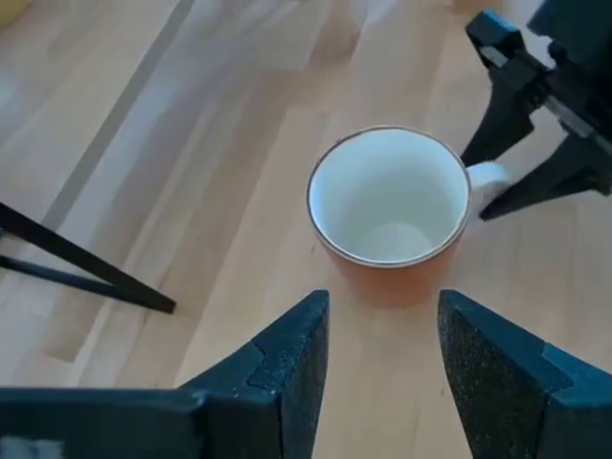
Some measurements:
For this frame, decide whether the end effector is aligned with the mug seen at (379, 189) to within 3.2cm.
yes
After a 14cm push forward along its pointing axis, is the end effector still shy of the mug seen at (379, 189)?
yes
